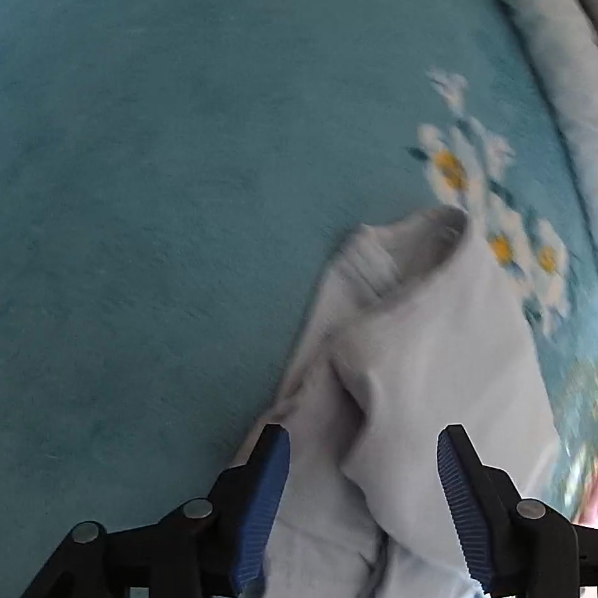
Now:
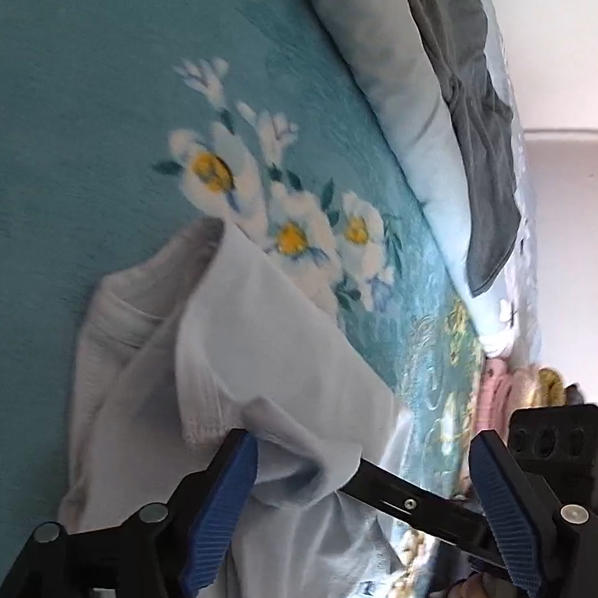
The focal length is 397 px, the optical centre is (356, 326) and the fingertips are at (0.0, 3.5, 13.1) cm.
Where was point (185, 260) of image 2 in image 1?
[424, 235]
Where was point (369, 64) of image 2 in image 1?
[570, 107]
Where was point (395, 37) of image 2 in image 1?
[593, 86]
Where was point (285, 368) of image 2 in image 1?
[491, 356]
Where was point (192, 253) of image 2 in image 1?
[431, 231]
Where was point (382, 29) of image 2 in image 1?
[583, 76]
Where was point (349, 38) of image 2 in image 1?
[555, 81]
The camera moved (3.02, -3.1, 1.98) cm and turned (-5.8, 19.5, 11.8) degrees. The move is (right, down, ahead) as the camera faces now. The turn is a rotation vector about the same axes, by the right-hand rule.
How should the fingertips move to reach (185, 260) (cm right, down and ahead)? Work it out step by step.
Match in image 1: (424, 235)
Lens distortion: too large to triangulate
Depth by eye ≈ 14.2 cm
Right of the camera ≈ -6.6 cm
Down from the camera ≈ -2.5 cm
From the fingertips = (right, down, depth) - fingertips = (-6.6, -2.5, 14.2) - (0.0, 3.5, 13.1) = (-6.6, -6.0, 1.1) cm
Between the fingers? no
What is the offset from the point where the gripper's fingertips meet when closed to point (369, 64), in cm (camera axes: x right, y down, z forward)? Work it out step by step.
Match in image 1: (570, 107)
Lens distortion: too large to triangulate
Depth by eye ≈ 22.9 cm
Right of the camera ≈ 0.9 cm
Down from the camera ≈ -18.0 cm
From the fingertips = (right, down, depth) - fingertips = (0.9, -18.0, 22.9) - (0.0, 3.5, 13.1) = (0.9, -21.5, 9.8) cm
Between the fingers? no
